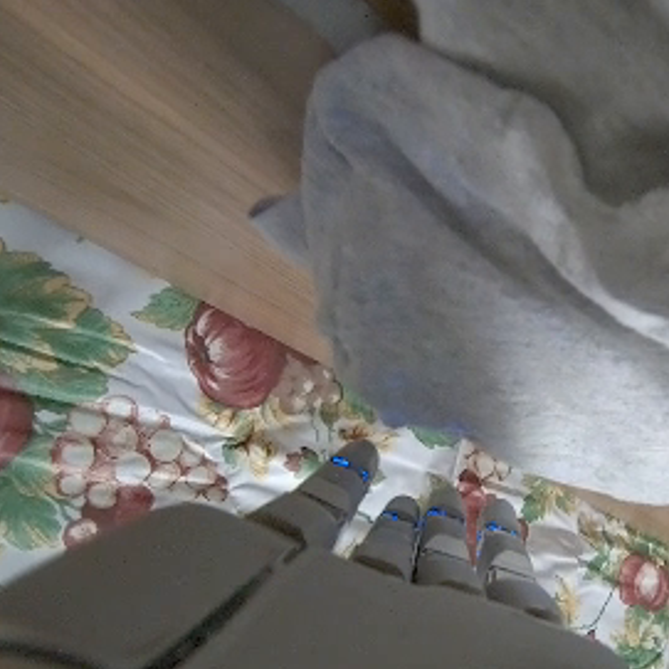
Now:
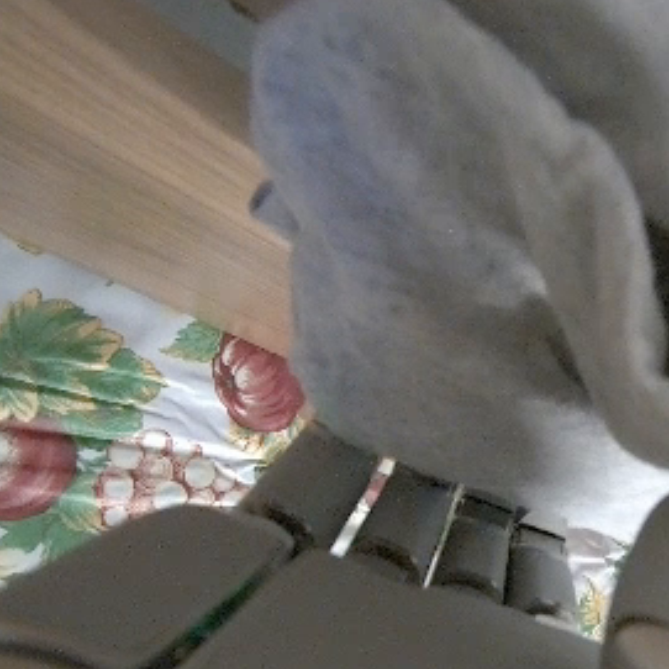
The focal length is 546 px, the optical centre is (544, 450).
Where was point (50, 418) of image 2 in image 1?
[7, 374]
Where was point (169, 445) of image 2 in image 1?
[134, 414]
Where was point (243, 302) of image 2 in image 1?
[225, 262]
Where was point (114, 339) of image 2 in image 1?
[82, 297]
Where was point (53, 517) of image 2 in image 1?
[3, 480]
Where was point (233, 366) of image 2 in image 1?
[207, 337]
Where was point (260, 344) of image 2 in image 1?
[237, 315]
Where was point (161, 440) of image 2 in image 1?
[126, 408]
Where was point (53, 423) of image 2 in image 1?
[9, 380]
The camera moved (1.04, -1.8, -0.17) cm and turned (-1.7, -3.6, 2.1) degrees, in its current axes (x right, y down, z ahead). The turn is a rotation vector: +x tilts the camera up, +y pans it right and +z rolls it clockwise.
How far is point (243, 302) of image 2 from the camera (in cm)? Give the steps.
Same point in image 1: (225, 262)
Lens distortion: small, but non-square pixels can throw off triangulation
Depth by eye ≈ 28.4 cm
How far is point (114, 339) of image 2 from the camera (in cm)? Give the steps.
Same point in image 1: (82, 297)
Lens distortion: small, but non-square pixels can throw off triangulation
Depth by eye ≈ 31.0 cm
